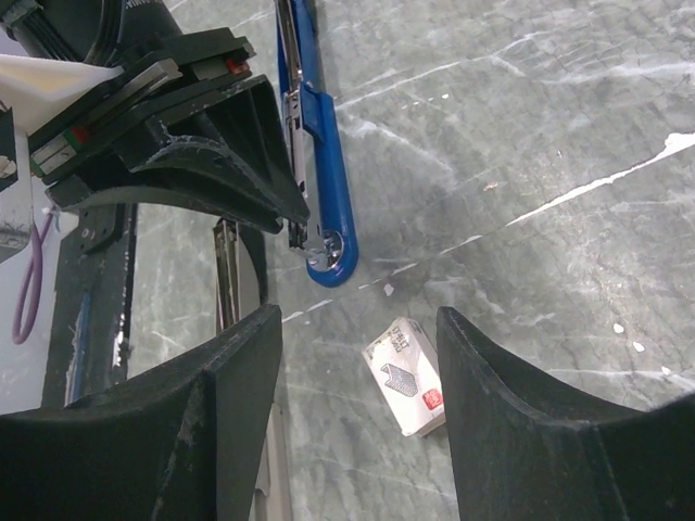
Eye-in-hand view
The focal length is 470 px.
1. Hey, which is nearer the camera, the white staple box at (407, 375) or the spot at (206, 122)?
The spot at (206, 122)
2. how far apart the white staple box at (407, 375) and the spot at (317, 151)
17.0 centimetres
3. Need to know the nearer one: the spot at (523, 479) or the spot at (245, 187).
The spot at (523, 479)
4. Where along the depth axis is the spot at (317, 151), counting from the camera?
32.7 centimetres
5. How far into the scene is the spot at (116, 125), counting from the camera?
16.7 centimetres
